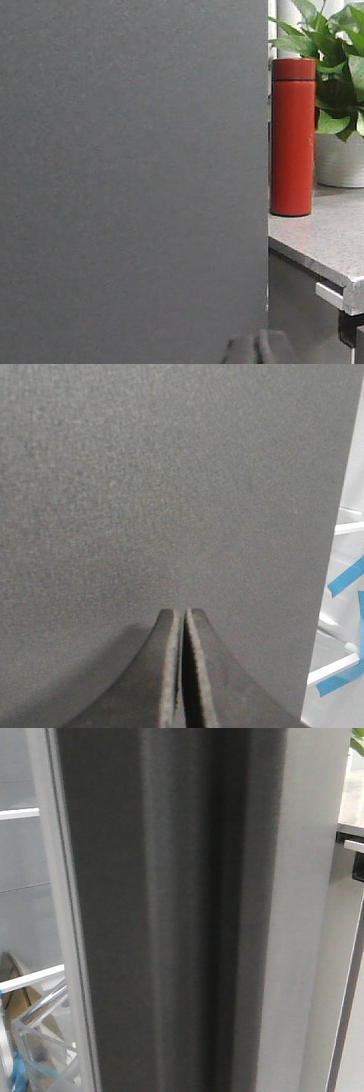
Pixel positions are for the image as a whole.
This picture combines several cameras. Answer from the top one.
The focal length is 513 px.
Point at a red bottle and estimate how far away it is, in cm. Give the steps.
Pixel: (291, 136)
Edge pixels: (292, 216), (293, 58)
Size in the image = √((293 − 292)² + (216 − 58)²) = 158 px
Actual size ≈ 23.0 cm
Depth = focal length × actual size ÷ size in the image = 513 × 23.0 ÷ 158 = 74.7 cm
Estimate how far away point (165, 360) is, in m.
0.427
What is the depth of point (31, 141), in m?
0.333
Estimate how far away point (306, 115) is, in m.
0.743
